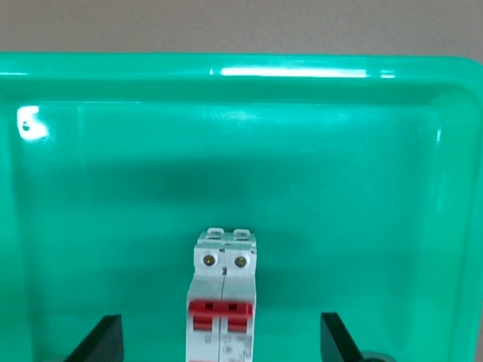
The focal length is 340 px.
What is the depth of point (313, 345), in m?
0.245
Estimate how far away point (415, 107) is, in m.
0.210
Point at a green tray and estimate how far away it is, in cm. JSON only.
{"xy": [360, 165], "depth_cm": 21.9}
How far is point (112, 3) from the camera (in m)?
0.204
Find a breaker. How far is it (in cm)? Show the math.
Pixel: (221, 293)
Endpoints: (187, 298), (255, 301)
Apparent span = √((255 − 187)² + (301 − 298)²) = 68 px
Physical span ≈ 3.5 cm
Depth = focal length × physical span ÷ apparent span = 340 × 3.5 ÷ 68 = 17.5 cm
